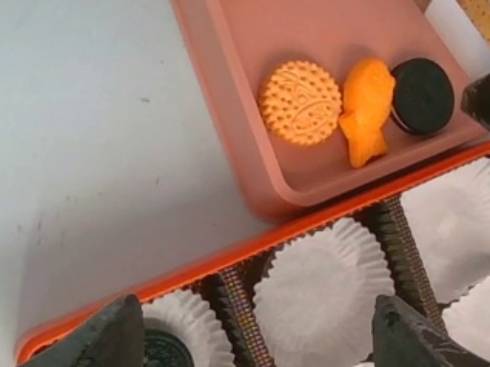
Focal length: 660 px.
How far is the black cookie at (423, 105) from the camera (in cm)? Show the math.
Actual span ≈ 4.6 cm
Endpoints: (422, 58), (425, 134)
Span in the image = √((425 − 422)² + (134 − 58)²) = 76 px
Depth = focal length × actual span ÷ span in the image = 660 × 4.6 ÷ 76 = 39.9 cm
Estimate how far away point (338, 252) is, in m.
0.389
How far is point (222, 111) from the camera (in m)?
0.371
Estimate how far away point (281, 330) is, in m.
0.378
